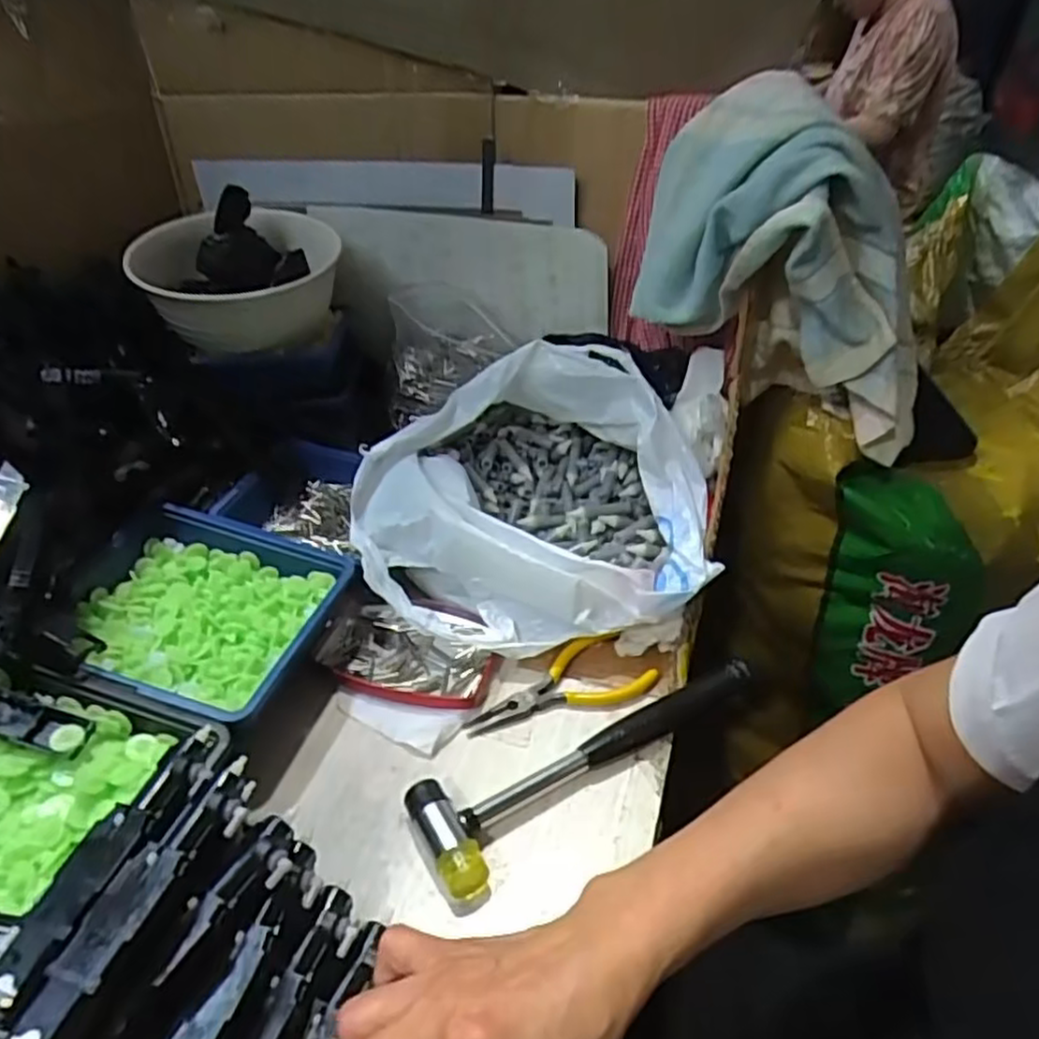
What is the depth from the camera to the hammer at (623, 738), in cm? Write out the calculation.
Edges: (406, 811), (750, 681)
Real size across the line of sight ≈ 22.0 cm
Size in pixels = √((750 - 406)² + (811 - 681)²) = 368 px
Focal length ≈ 720 px
Depth = focal length × real size / size in pixels = 720 × 22.0 / 368 = 43.0 cm
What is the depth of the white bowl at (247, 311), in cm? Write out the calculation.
Edges: (122, 268), (342, 245)
Real size across the line of sight ≈ 18.4 cm
Size in pixels = √((342 - 122)² + (268 - 245)²) = 221 px
Depth = focal length × real size / size in pixels = 720 × 18.4 / 221 = 59.9 cm
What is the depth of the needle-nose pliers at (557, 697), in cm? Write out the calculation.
Edges: (465, 723), (658, 682)
Real size across the line of sight ≈ 12.8 cm
Size in pixels = √((658 - 465)² + (723 - 682)²) = 197 px
Depth = focal length × real size / size in pixels = 720 × 12.8 / 197 = 46.8 cm
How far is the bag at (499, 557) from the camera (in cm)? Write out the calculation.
Edges: (350, 499), (708, 499)
Real size across the line of sight ≈ 26.6 cm
Size in pixels = 708 - 350 = 358 px
Depth = focal length × real size / size in pixels = 720 × 26.6 / 358 = 53.5 cm
